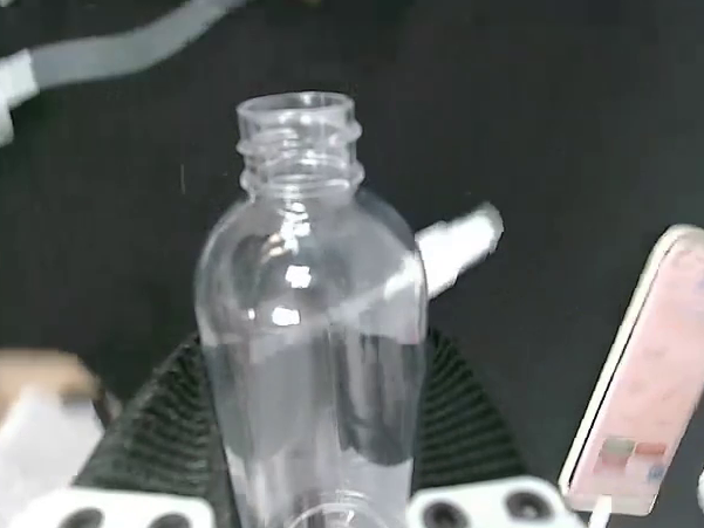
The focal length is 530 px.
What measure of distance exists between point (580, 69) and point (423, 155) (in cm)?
8.4

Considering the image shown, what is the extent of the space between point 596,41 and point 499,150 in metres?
0.07

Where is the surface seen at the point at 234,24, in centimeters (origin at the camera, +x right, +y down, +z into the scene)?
(-4.5, -9.2, 20.4)

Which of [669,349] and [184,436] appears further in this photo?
[669,349]

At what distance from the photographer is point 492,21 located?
22.9 centimetres

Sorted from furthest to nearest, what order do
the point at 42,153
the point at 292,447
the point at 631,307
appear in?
the point at 631,307
the point at 42,153
the point at 292,447

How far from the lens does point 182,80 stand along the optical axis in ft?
0.67

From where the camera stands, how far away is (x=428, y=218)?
245 millimetres

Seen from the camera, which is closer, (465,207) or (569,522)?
(569,522)

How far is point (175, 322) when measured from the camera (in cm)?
22.8

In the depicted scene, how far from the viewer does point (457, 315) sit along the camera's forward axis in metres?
0.26

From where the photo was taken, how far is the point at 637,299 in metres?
0.29

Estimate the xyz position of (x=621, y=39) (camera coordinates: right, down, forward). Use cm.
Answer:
(12.5, -10.4, 24.7)

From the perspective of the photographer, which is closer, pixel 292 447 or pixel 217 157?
pixel 292 447

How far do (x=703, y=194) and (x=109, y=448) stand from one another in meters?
0.31

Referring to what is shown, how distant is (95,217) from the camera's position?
210 millimetres

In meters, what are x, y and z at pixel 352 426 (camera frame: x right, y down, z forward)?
(0.000, 0.032, 0.105)

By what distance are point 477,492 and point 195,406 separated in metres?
0.05

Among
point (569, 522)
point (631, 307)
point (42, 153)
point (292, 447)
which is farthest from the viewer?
point (631, 307)

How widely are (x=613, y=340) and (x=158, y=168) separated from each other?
0.805ft

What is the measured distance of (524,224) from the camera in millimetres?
258

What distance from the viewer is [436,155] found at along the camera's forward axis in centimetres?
23.8

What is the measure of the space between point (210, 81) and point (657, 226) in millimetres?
233
